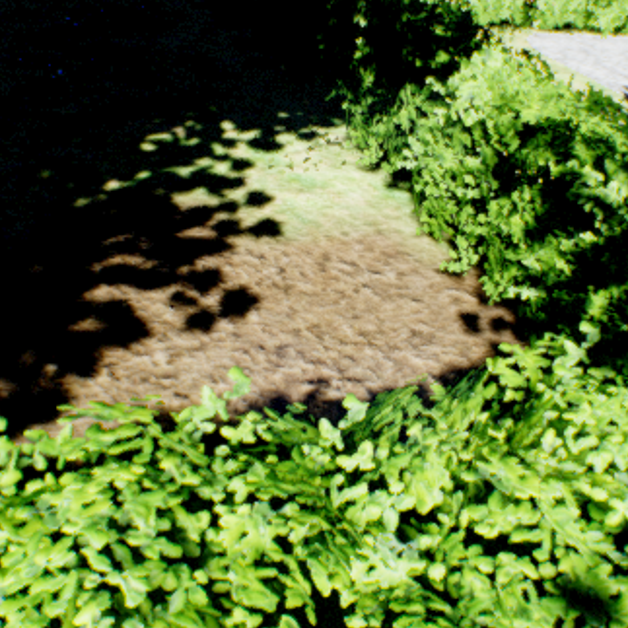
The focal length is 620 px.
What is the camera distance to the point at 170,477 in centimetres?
199

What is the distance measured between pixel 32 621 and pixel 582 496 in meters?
1.83

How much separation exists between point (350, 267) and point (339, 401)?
200 centimetres

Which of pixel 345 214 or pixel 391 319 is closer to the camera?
pixel 391 319

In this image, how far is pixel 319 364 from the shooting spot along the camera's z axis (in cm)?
573

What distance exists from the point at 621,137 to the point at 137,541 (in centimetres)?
583

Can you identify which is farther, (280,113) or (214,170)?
(280,113)

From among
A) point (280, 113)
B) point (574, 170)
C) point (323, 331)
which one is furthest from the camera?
point (280, 113)

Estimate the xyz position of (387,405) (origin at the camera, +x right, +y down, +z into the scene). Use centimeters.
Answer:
(30, 34, 250)

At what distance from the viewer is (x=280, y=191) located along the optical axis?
807cm

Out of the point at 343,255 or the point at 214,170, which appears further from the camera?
the point at 214,170

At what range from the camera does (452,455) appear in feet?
7.48

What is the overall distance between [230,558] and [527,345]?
189 inches

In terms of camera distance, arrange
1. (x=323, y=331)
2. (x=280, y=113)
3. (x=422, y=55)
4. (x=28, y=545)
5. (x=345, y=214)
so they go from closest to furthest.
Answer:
(x=28, y=545) → (x=323, y=331) → (x=422, y=55) → (x=345, y=214) → (x=280, y=113)

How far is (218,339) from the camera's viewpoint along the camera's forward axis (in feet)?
19.1

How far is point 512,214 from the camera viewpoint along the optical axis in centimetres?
592

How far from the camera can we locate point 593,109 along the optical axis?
6.10 m

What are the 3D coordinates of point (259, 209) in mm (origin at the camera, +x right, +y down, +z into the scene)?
(-655, -1345, 7662)

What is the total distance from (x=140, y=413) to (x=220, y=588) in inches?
24.8

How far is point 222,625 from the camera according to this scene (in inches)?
82.6

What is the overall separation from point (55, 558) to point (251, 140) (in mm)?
8009

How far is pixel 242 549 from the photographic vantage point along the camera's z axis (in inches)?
88.1

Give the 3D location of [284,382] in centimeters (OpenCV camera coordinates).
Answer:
(-23, 54, 552)
